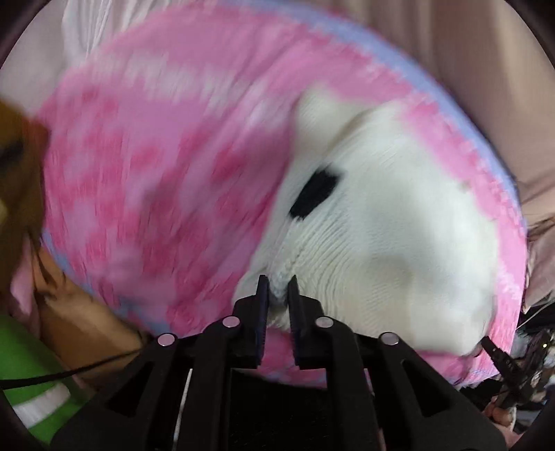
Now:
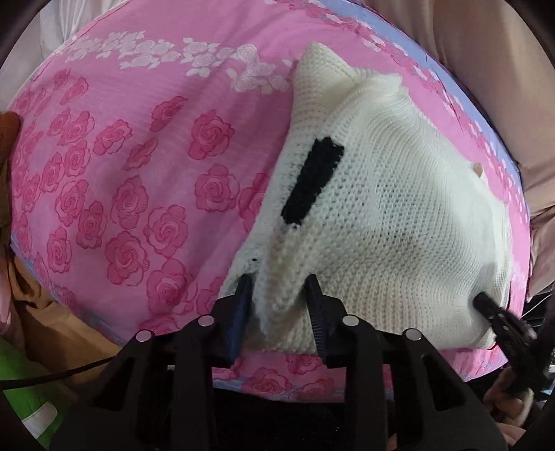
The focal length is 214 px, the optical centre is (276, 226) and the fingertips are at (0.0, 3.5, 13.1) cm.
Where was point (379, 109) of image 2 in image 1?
[371, 142]
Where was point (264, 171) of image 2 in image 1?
[272, 192]
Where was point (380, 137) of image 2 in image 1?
[371, 167]
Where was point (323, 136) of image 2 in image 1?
[319, 170]
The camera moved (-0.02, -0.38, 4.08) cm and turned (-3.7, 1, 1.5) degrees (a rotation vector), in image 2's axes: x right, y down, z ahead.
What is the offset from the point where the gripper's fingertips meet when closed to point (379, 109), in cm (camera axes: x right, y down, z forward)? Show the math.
Match in image 1: (371, 142)
Lens distortion: too large to triangulate
Depth ≈ 14.7 cm
Right of the camera ≈ 8.7 cm
Down from the camera ≈ -10.0 cm
From the fingertips = (right, down, depth) - fingertips = (8.7, -10.0, 14.7) - (0.0, 3.5, 13.1) = (8.7, -13.5, 1.6) cm
Would closing now pinch that exact spot? no
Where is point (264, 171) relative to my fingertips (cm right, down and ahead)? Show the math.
Match in image 1: (272, 192)
Lens distortion: small
Corrected for the turn = (272, 192) rotated by (3.7, -1, -1.5) degrees = (267, 178)
Disparity in y = 178 - 171 = 7 px, too small to triangulate
Depth ≈ 14.0 cm
Right of the camera = (x - centre x) × depth / focal length = (264 - 276) × 14.0 / 214 = -0.8 cm
Down from the camera = (y - centre y) × depth / focal length = (171 - 226) × 14.0 / 214 = -3.6 cm
From the fingertips = (right, down, depth) - fingertips = (-0.8, -3.6, 14.0) - (0.0, 3.5, 13.1) = (-0.8, -7.1, 0.9) cm
Would closing now pinch that exact spot? no
